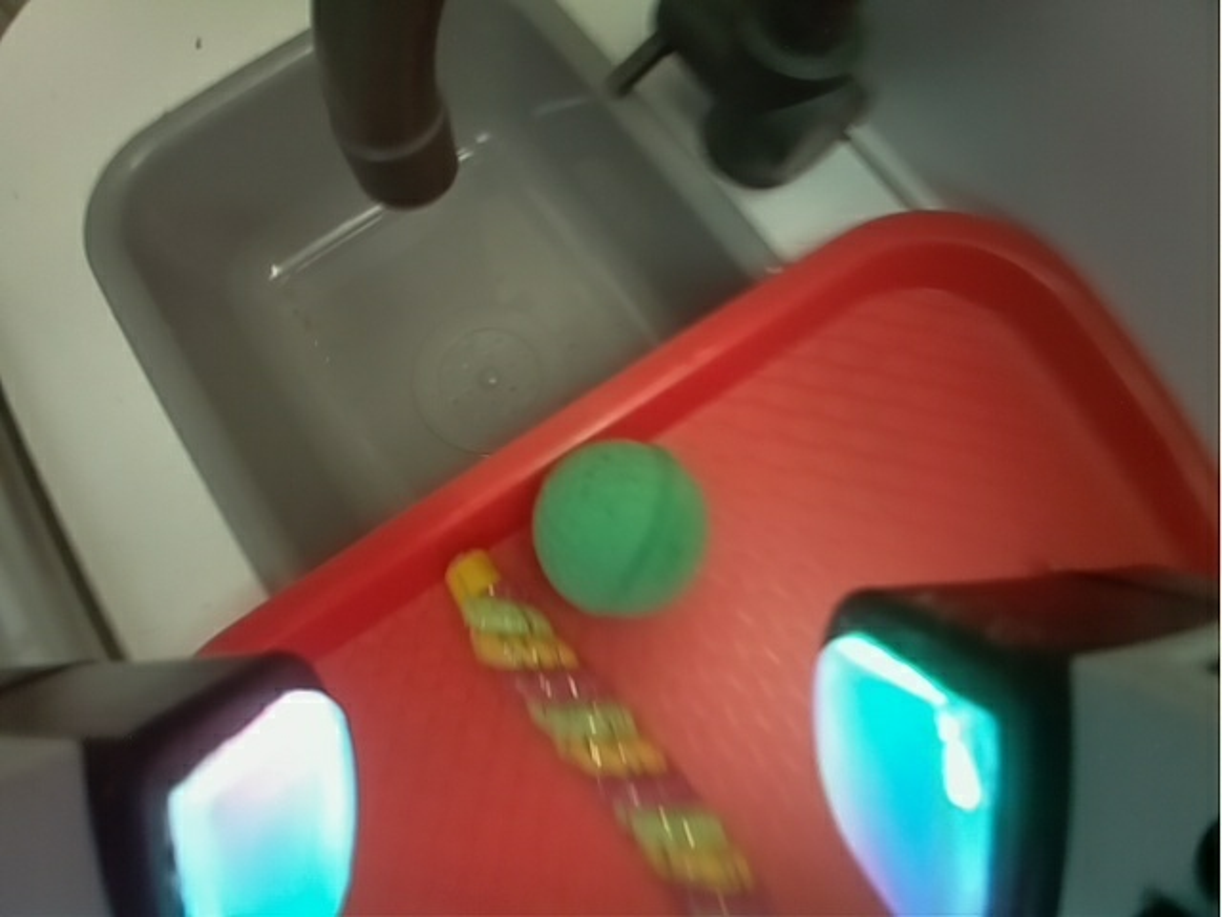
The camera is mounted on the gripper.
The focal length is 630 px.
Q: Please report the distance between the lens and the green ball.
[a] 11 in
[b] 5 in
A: b
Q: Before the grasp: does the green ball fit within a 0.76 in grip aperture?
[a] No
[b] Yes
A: a
